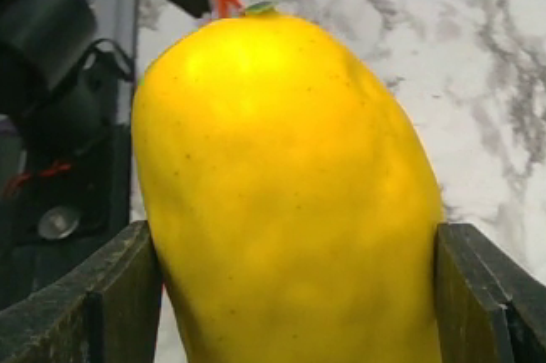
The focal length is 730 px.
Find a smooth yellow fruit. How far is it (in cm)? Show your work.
Position in the image: (289, 190)
Endpoints: (173, 305), (435, 229)
Apparent span = √((435 - 173)² + (305 - 229)²) = 273 px
True span ≈ 5.1 cm
Distance = focal length × true span / apparent span = 730 × 5.1 / 273 = 13.6 cm
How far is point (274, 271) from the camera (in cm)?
12.6
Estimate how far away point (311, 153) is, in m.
0.126
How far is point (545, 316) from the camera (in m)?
0.092
